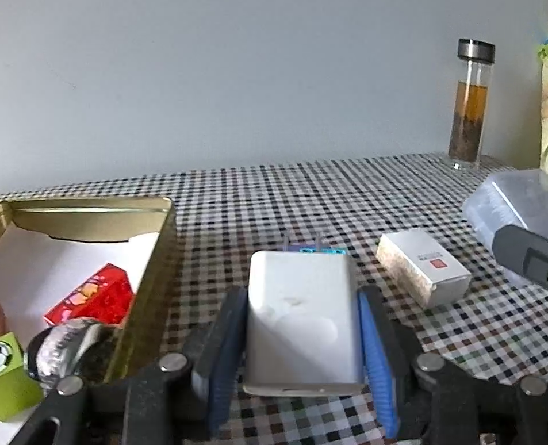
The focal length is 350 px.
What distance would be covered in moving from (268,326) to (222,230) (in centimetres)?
22.9

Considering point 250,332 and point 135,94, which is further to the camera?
point 135,94

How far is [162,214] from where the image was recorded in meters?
0.272

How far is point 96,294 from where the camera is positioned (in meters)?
0.183

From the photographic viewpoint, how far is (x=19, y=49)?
329 millimetres

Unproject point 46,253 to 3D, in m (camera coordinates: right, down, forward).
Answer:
(-0.199, 0.029, 0.259)

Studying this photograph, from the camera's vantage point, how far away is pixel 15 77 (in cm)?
34.6

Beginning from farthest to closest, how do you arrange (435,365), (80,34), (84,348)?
(80,34) > (84,348) > (435,365)

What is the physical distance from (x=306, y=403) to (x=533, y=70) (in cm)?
71.1

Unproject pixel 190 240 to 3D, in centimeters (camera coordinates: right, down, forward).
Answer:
(-7.4, 1.6, 30.6)

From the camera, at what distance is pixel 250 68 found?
419 millimetres

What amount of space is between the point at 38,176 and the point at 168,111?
0.215m

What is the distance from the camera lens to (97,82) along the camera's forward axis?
0.383 meters

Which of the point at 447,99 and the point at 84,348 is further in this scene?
the point at 447,99

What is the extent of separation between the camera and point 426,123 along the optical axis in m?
0.509

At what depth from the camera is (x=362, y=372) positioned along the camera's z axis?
0.305 feet

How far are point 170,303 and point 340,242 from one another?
153 mm

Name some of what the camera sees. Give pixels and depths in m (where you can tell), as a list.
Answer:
- clear tub [522, 205]
- green cube [3, 375]
- red box [94, 297]: 0.180 m
- small white box [424, 268]: 0.228 m
- white charger [303, 320]: 0.101 m
- open gold tin [151, 268]: 0.196 m
